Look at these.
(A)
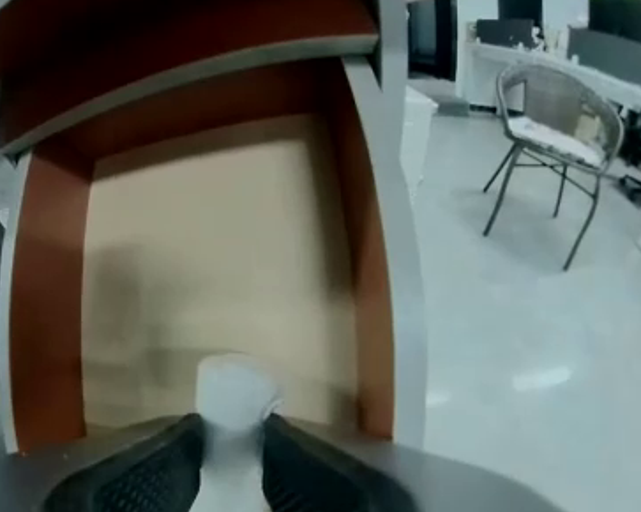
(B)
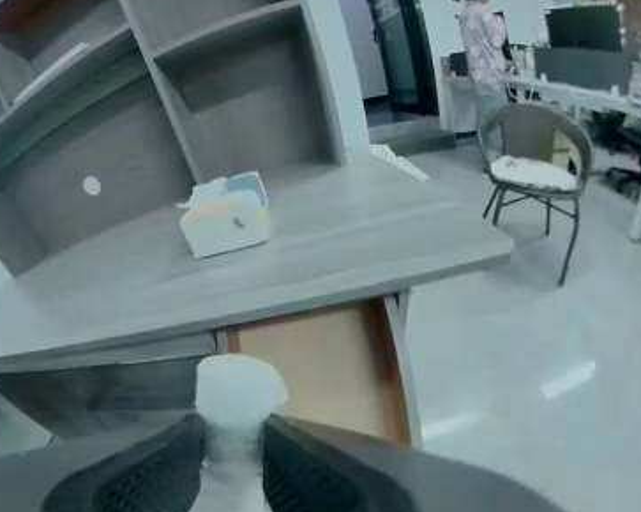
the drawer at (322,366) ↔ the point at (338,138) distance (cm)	36.3
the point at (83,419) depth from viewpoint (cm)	49.5
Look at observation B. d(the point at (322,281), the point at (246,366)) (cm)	11.8
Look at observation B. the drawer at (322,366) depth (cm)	30.6
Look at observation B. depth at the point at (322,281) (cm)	21.8
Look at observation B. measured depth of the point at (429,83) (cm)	290.1
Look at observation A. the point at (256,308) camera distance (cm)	13.1
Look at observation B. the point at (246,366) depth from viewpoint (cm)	10.8
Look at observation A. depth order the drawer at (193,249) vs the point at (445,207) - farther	point at (445,207)
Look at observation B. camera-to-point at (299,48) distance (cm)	43.8
